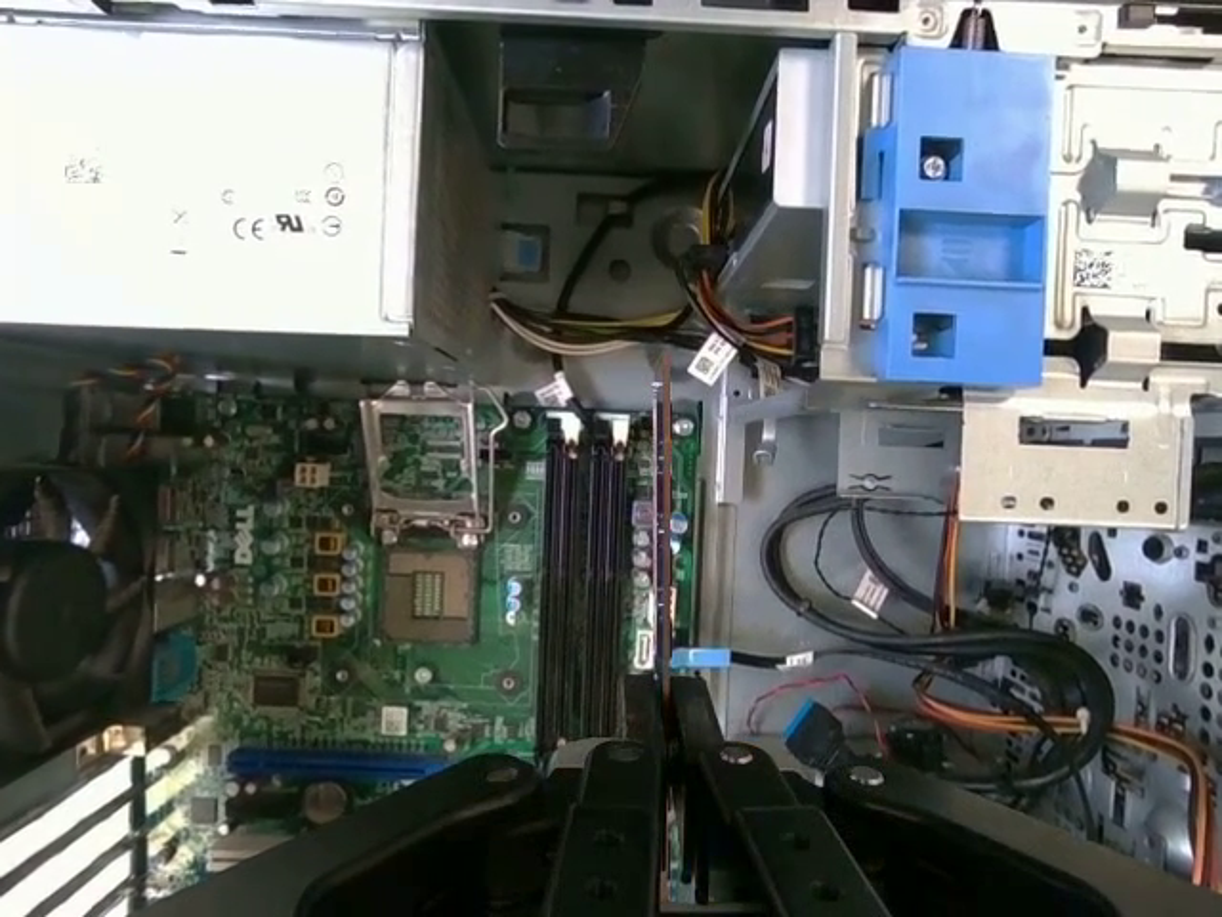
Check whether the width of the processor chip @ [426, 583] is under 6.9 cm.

yes

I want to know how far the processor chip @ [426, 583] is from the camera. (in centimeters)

approx. 34 cm

